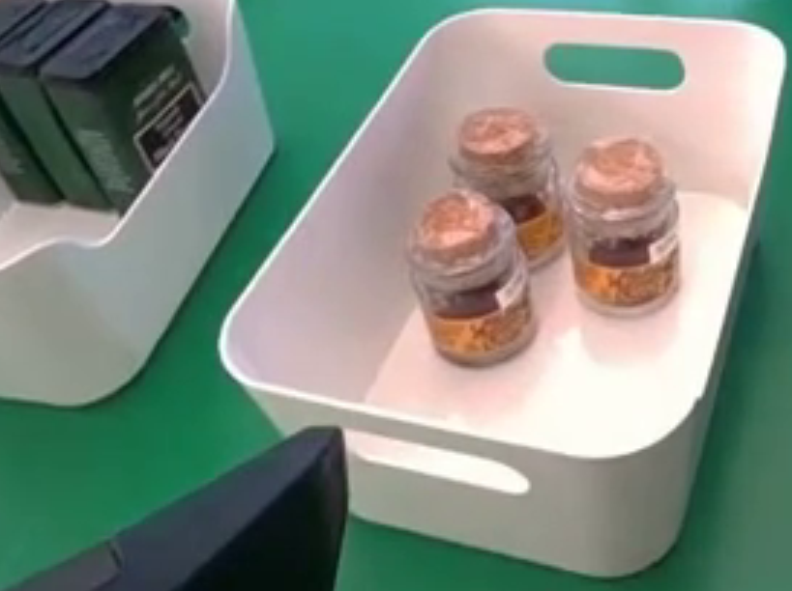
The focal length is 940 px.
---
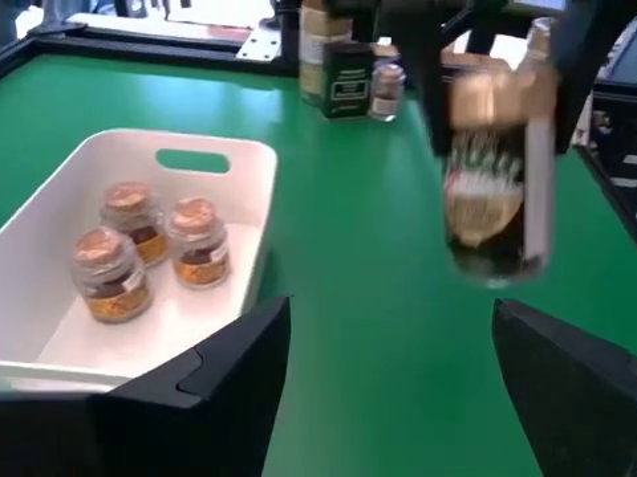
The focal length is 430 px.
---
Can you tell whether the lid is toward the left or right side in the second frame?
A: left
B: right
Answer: A
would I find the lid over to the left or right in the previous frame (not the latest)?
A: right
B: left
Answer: A
